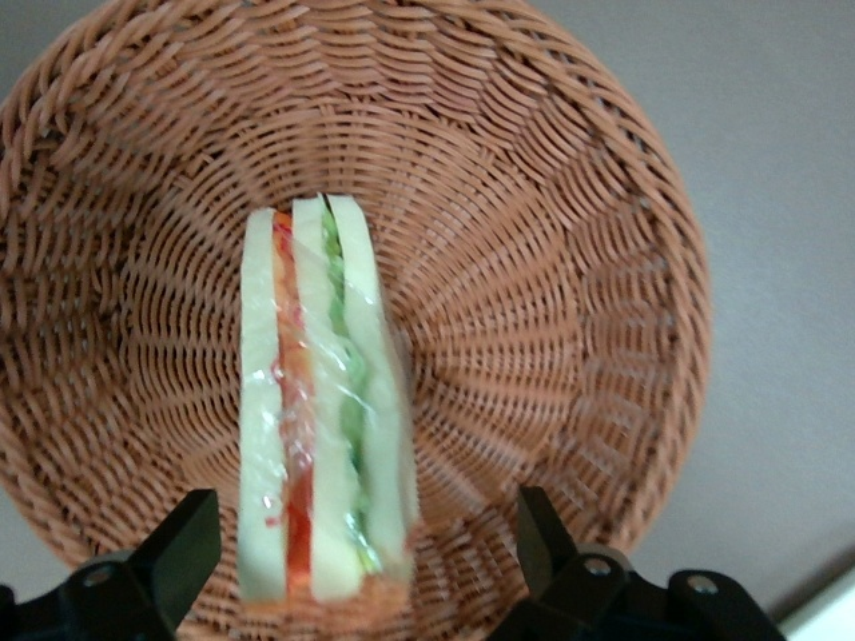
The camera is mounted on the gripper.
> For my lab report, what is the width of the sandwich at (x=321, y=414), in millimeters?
around 53 millimeters
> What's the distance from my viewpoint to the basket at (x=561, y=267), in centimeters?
around 23.2 centimeters
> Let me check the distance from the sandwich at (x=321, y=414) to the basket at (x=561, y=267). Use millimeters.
around 131 millimeters
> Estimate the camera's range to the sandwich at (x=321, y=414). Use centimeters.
around 15.3 centimeters
